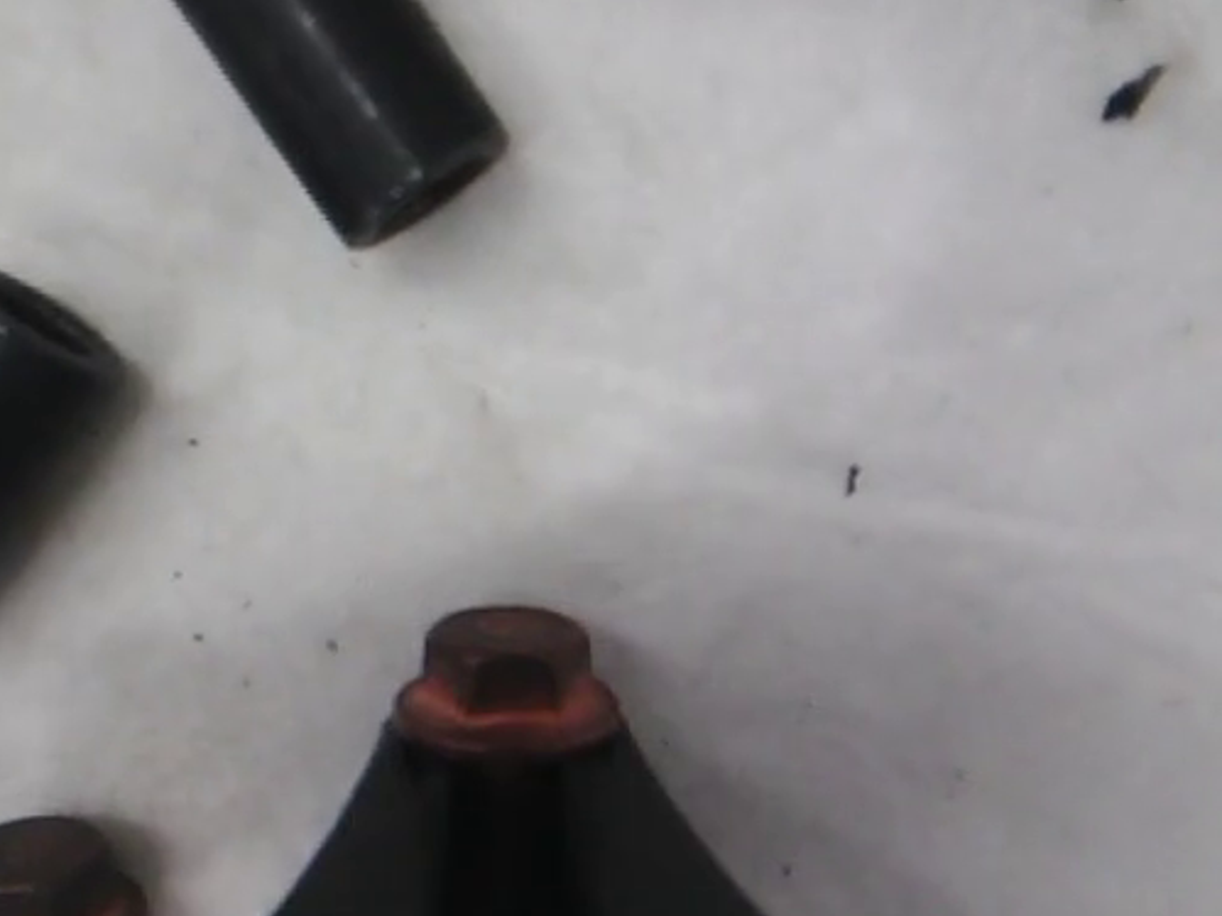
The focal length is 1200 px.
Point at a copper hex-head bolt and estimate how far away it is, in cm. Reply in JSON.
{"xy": [505, 687], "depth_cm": 10.2}
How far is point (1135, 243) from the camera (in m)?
0.103
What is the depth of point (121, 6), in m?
0.104
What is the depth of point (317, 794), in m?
0.114
